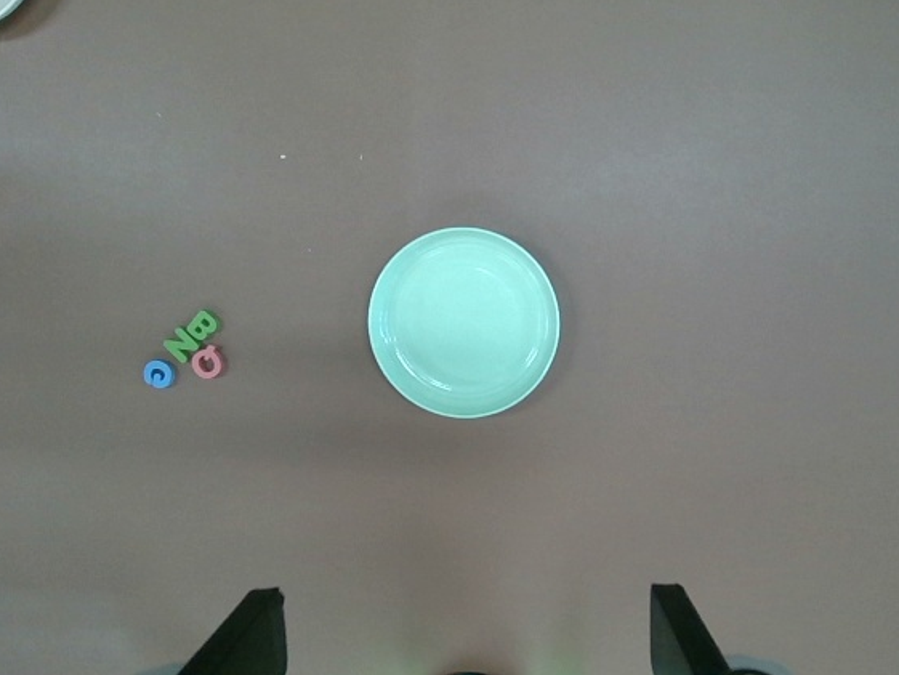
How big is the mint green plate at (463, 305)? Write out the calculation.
Actual size ≈ 19.8 cm
Opposite edges: (463, 228), (463, 417)
Size in pixels = 417 - 228 = 189 px
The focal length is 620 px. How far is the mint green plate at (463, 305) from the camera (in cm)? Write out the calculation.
Depth = focal length · actual size / size in pixels = 620 · 19.8 / 189 = 65.0 cm
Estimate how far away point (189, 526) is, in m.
0.726
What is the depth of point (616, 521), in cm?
70.4
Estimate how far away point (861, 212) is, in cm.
62.7
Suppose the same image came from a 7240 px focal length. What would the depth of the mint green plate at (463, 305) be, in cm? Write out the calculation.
Depth = focal length · actual size / size in pixels = 7240 · 19.8 / 189 = 758.5 cm
